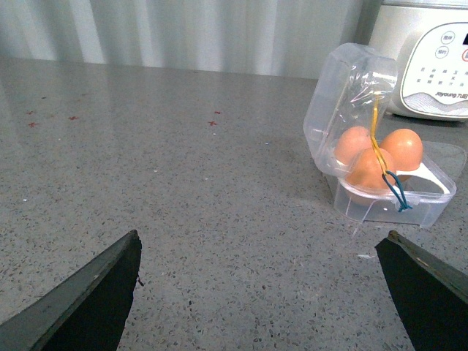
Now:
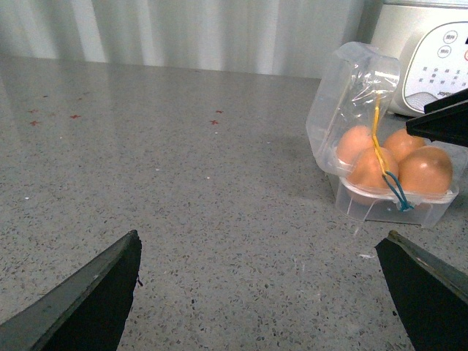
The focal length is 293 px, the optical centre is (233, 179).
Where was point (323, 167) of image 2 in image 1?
[322, 168]
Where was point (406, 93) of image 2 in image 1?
[404, 94]
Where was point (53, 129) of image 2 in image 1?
[52, 130]
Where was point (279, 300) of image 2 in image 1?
[277, 301]
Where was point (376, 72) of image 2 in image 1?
[374, 73]
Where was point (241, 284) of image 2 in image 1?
[239, 285]
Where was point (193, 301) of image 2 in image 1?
[190, 303]
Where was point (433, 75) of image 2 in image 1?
[431, 76]
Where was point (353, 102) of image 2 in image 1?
[352, 102]
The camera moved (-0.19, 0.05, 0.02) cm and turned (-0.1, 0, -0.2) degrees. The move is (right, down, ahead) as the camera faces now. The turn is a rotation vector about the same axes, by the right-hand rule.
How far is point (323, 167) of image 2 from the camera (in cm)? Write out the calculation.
Match in image 1: (322, 168)
Lens distortion: small
Without the rotation = (322, 168) rotated by (0.1, 0, 0.2) degrees = (322, 168)
Disparity in x = 322 - 323 = -1 px, too small to triangulate
Depth ~ 27.1 cm
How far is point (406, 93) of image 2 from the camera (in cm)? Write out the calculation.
Match in image 1: (404, 94)
Lens distortion: small
Without the rotation = (404, 94) rotated by (0.1, 0, 0.2) degrees = (404, 94)
Disparity in x = 404 - 406 = -2 px, too small to triangulate
Depth ~ 46.7 cm
